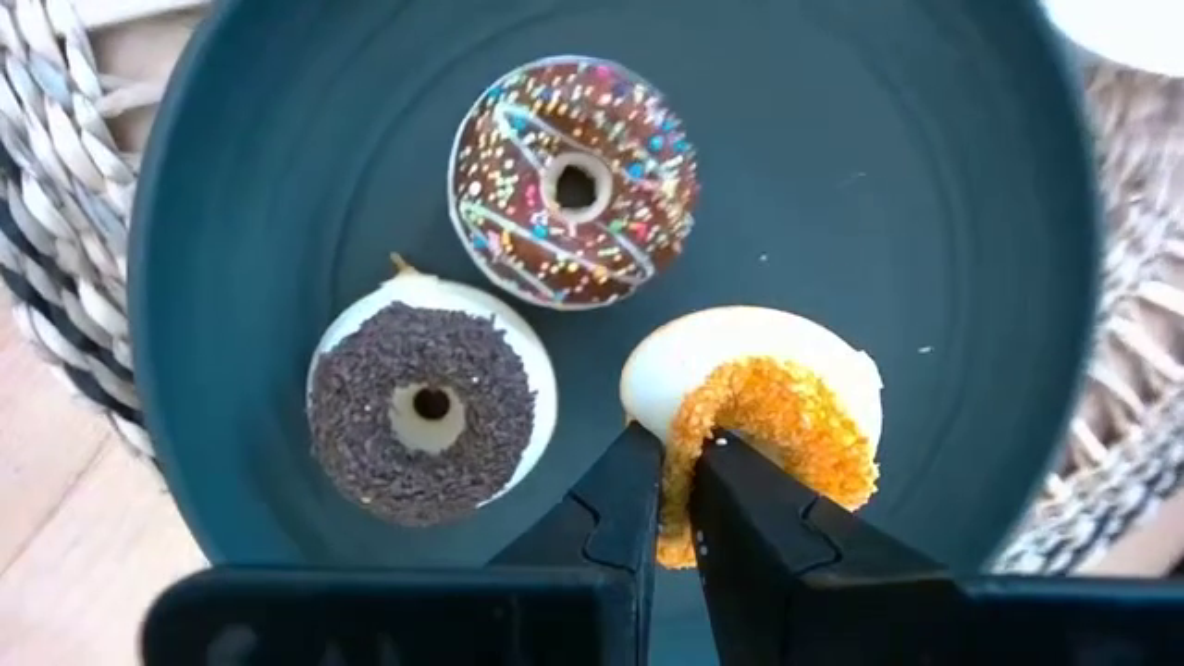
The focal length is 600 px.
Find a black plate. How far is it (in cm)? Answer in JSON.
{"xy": [894, 215], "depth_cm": 14.6}
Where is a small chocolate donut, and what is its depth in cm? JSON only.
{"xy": [574, 184], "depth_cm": 11.8}
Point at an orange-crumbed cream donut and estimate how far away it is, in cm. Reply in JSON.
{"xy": [746, 370], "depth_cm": 9.2}
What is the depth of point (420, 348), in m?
0.11
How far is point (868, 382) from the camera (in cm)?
9.7
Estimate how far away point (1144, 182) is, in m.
0.17
